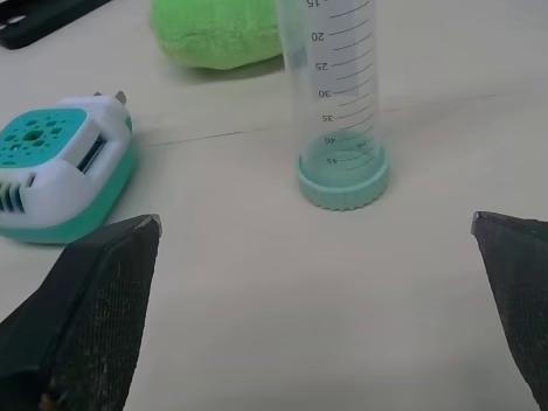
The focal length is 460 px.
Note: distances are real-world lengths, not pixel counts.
How far is point x=185, y=58 from point x=1, y=328? Reply in plain English.
Roughly 23.8cm in a straight line.

Point x=359, y=305 is less than 7cm from camera, true? Write 1 for yes and 0 for no.
0

Depth to point x=185, y=58, please. Reply in plain English.
Approximately 27.6cm.

Point x=1, y=328: more than 13cm from the lens or not? Write 1 for yes and 0 for no.
0

